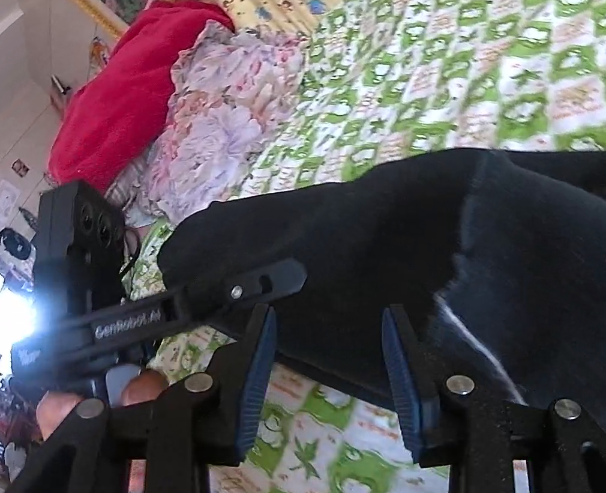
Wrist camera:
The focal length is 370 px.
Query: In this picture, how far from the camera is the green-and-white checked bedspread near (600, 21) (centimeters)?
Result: 17.6 centimeters
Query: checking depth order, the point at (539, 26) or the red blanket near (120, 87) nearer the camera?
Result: The point at (539, 26)
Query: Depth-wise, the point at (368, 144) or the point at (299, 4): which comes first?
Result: The point at (368, 144)
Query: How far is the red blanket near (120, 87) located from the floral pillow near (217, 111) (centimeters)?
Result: 22.1 centimeters
